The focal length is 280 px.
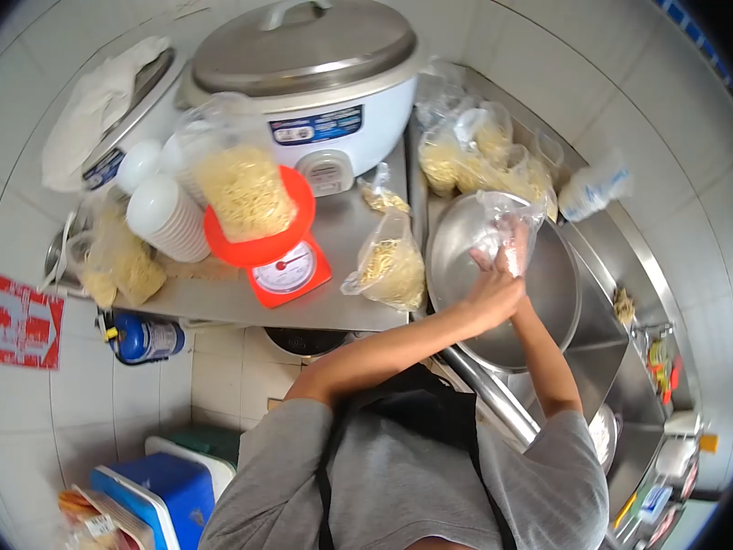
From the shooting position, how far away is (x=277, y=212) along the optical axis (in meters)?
0.339

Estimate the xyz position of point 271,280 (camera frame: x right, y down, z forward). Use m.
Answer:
(-0.160, 0.010, 0.458)

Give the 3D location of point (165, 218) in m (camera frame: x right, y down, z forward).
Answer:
(-0.301, -0.088, 0.339)

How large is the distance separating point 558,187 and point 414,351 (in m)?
0.591

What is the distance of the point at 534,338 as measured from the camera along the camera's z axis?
1.173 feet

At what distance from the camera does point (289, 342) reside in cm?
101.0

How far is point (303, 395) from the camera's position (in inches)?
10.76

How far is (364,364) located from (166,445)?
3.323 ft

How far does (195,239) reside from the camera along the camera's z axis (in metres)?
0.430

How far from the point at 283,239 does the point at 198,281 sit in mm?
266

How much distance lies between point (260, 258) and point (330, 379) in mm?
181

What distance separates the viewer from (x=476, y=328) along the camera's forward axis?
311 mm

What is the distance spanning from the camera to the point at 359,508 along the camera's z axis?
0.510 feet

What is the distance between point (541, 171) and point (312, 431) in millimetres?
688

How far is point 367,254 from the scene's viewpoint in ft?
1.148

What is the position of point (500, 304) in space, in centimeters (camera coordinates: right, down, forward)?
(16.6, 3.5, 31.8)

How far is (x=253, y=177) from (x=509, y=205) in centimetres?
37.2

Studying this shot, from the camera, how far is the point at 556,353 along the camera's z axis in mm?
338
